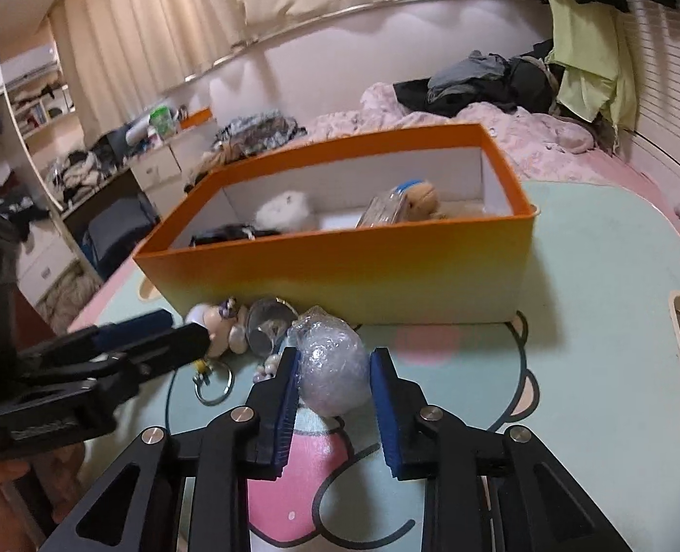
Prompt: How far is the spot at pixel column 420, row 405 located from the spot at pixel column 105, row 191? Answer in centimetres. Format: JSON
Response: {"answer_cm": 221.5}

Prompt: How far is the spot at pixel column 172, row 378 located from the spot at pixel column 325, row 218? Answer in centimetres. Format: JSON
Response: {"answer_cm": 17.6}

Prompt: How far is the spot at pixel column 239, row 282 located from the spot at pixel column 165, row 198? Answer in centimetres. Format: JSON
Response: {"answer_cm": 156.1}

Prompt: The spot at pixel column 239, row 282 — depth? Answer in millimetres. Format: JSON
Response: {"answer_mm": 158}

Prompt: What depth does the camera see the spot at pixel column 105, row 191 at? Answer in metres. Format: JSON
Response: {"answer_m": 1.491}

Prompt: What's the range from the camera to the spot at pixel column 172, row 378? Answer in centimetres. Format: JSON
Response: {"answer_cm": 17.2}

